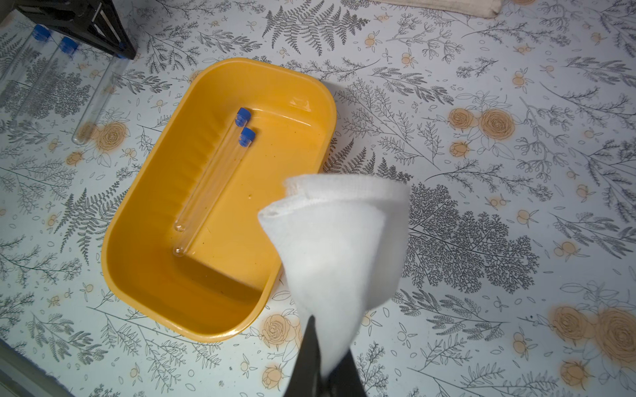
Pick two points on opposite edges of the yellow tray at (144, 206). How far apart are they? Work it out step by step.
Actual span: about 24.8 cm
Edges: (158, 322), (286, 69)
Span in pixels = sqrt((286 - 158)^2 + (322 - 69)^2) = 284 px
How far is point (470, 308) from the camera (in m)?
0.219
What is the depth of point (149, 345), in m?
0.236
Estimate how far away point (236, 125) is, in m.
0.291
